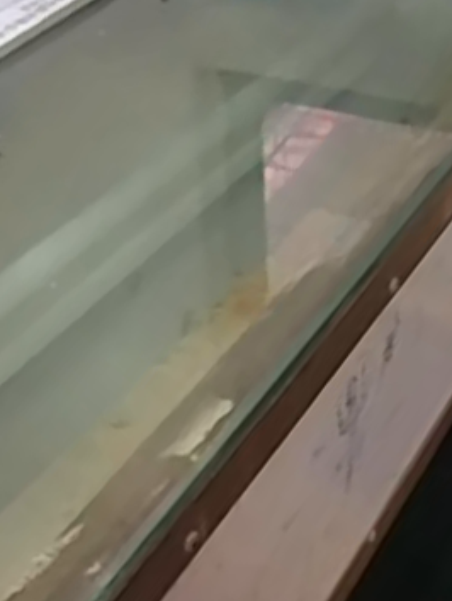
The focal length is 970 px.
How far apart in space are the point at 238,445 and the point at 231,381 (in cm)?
2.3

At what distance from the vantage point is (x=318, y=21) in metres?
1.16

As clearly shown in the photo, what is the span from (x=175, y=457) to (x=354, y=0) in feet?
2.91

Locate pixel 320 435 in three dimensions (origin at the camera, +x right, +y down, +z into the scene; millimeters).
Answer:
(38, 55, 400)

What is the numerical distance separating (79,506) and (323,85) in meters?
0.84

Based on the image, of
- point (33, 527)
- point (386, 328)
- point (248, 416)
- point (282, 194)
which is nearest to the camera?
point (248, 416)

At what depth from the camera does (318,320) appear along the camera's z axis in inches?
14.31

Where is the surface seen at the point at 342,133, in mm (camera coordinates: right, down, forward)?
(157, -228, 1343)

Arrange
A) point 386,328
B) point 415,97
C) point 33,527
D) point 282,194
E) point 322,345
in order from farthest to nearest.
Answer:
point 282,194, point 415,97, point 33,527, point 386,328, point 322,345

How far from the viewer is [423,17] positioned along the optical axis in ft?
3.50

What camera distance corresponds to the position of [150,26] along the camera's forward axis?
131.9 centimetres

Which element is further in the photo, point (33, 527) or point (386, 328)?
point (33, 527)

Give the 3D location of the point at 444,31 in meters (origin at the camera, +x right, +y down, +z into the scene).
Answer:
(0.236, -0.294, 1.088)

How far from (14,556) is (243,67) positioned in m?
0.91

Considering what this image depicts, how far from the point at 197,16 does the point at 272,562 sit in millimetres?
999

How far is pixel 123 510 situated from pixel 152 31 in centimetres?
112.4

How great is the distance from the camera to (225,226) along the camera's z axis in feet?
4.75

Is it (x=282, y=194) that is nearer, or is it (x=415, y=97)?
(x=415, y=97)

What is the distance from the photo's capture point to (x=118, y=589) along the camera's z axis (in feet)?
0.90

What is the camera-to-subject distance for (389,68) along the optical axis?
3.868ft

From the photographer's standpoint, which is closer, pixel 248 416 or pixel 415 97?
pixel 248 416

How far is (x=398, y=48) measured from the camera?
1.14m

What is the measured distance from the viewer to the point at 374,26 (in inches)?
43.95
